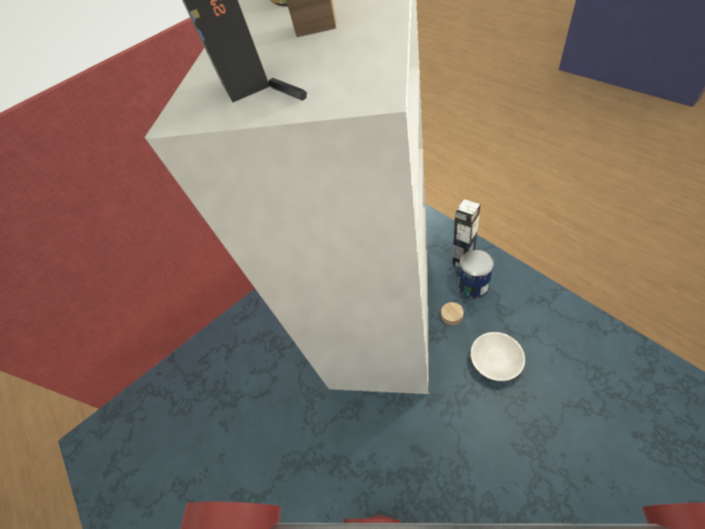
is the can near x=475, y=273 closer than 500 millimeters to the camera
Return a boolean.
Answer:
False
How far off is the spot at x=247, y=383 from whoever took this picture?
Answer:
924 millimeters
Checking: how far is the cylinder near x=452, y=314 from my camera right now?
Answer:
906 millimeters
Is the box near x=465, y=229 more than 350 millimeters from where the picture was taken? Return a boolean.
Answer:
True
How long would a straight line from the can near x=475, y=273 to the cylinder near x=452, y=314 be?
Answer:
115 millimeters
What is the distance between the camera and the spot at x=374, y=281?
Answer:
482 millimeters
